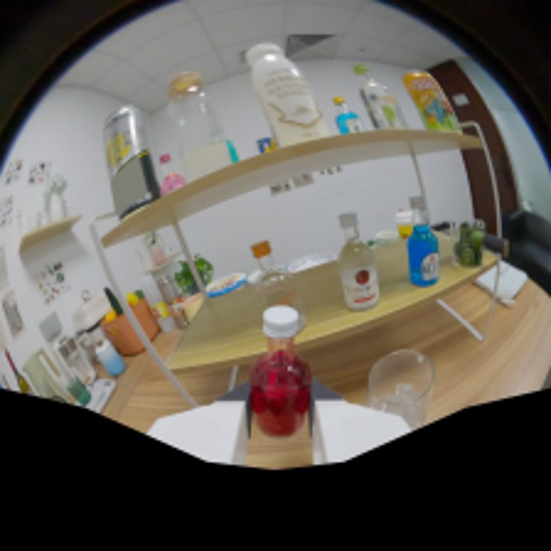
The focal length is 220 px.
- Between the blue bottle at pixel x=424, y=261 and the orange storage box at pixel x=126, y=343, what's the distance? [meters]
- Close to 0.800 meters.
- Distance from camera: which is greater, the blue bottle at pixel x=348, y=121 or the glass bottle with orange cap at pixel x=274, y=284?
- That's the blue bottle.
